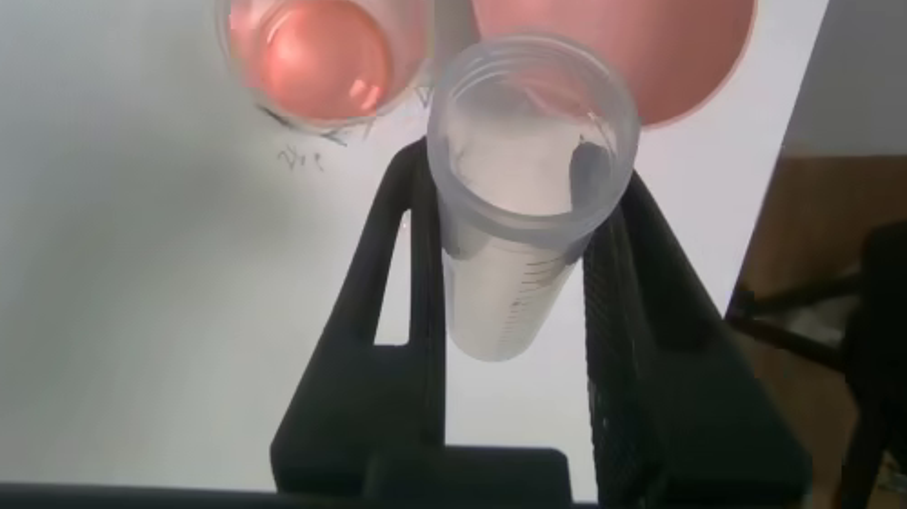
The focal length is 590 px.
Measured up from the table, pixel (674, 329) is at 0.26 meters.
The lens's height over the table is 0.33 meters.
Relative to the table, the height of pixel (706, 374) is 0.26 meters.
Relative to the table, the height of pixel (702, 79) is 0.06 meters.
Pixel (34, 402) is 0.00 meters above the table.
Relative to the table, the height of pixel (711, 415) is 0.27 meters.
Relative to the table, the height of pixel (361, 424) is 0.26 meters.
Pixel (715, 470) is 0.27 meters above the table.
